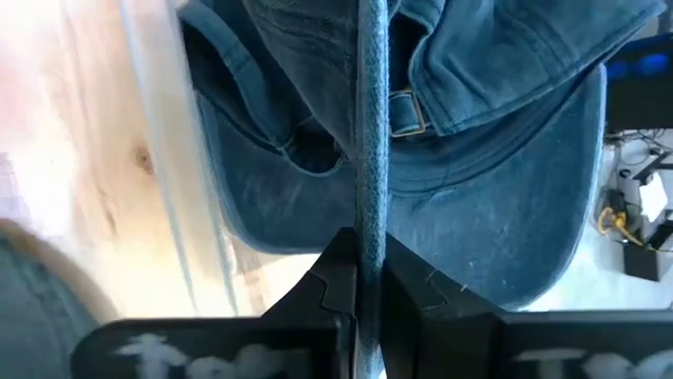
pixel column 216, row 76 camera depth (cm): 19.8
3D dist pixel column 90, row 92 to the bin wall at column 95, row 158 (cm): 3.8
the bin wall at column 95, row 158 vs pixel column 495, row 158 nearer: pixel column 495, row 158
